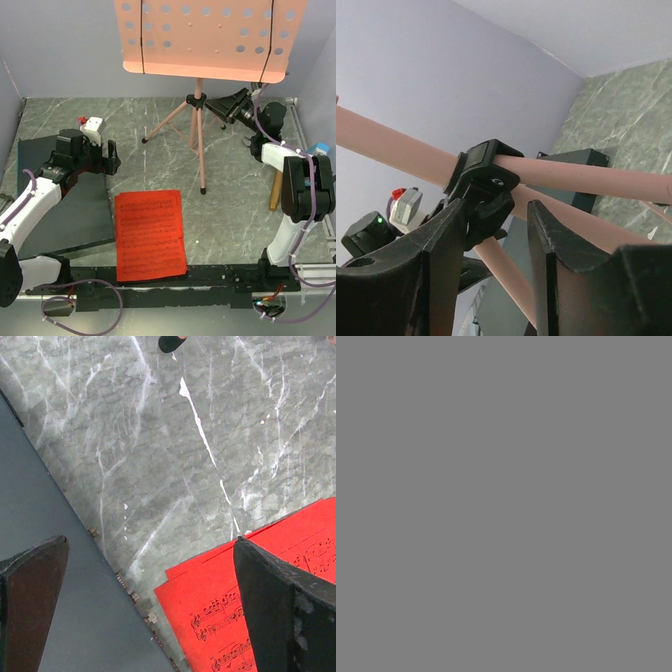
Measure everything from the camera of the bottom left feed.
[request] How far apart are the jaw tips and the pages at pixel x=202, y=609 in m? A rough figure will do. Reply in plain English.
[reply] 0.17 m away.
